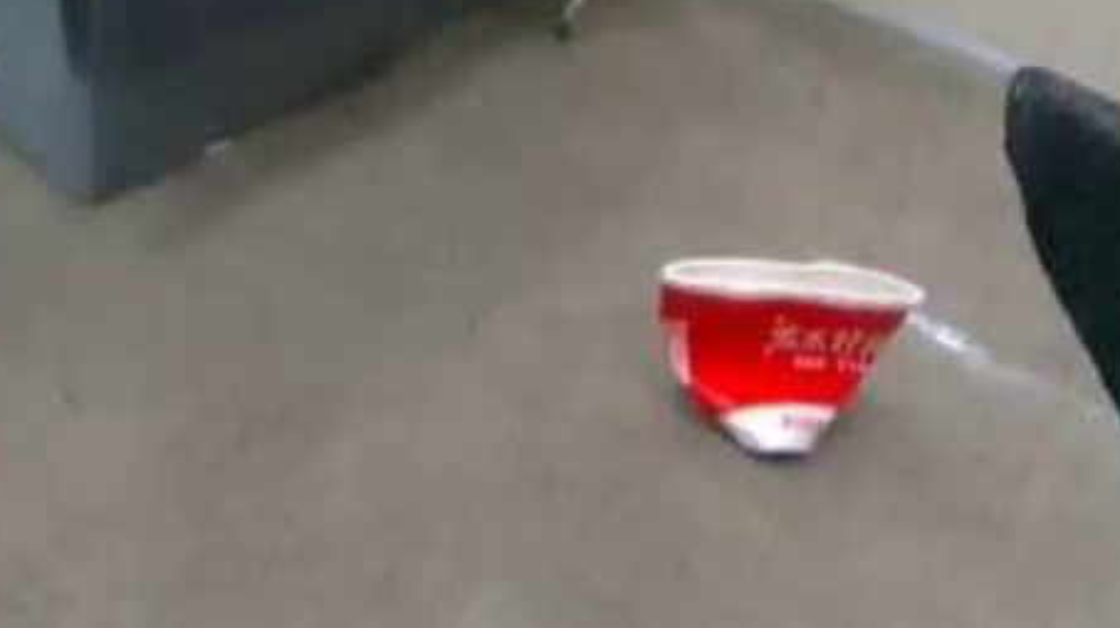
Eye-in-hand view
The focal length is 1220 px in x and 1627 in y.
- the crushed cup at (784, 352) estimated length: 13 cm
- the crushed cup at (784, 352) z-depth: 73 cm
